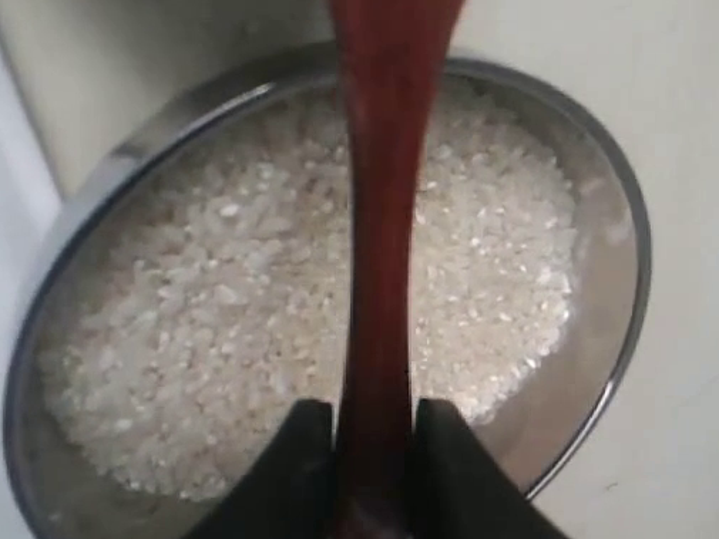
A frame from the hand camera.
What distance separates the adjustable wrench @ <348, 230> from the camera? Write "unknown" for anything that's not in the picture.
unknown
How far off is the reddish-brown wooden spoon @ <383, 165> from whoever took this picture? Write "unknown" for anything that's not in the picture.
90 mm.
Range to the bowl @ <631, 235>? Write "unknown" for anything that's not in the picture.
154 mm.
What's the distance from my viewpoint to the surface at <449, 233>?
170 mm.
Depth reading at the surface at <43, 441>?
139 mm.
